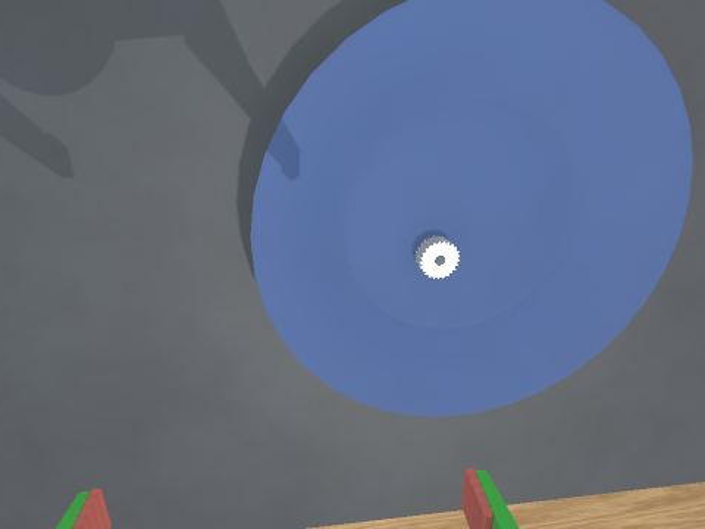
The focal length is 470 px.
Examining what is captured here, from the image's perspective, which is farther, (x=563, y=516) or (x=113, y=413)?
(x=563, y=516)

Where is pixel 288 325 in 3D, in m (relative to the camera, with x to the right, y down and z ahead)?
(-0.035, 0.033, 0.251)

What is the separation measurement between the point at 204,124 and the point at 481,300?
0.185 meters

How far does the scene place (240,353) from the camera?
27.9 cm

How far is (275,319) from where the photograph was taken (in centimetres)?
24.6

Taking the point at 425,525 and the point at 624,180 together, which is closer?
the point at 624,180

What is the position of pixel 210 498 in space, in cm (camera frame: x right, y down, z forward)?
(-9.8, 16.1, 31.9)

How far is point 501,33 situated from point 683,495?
79.8 cm

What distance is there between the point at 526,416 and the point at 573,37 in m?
0.240

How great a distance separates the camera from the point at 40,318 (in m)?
0.248

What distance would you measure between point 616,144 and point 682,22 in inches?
2.60

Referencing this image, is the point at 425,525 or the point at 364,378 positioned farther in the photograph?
the point at 425,525

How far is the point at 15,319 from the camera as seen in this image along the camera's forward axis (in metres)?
0.245

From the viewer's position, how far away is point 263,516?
333 millimetres

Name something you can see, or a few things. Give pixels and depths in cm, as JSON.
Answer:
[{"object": "plate", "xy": [481, 168], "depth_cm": 25.7}, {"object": "gear", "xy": [431, 254], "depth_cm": 26.1}]

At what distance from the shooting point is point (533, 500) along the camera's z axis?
0.375 m

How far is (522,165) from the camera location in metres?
0.261

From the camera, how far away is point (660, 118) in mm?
246
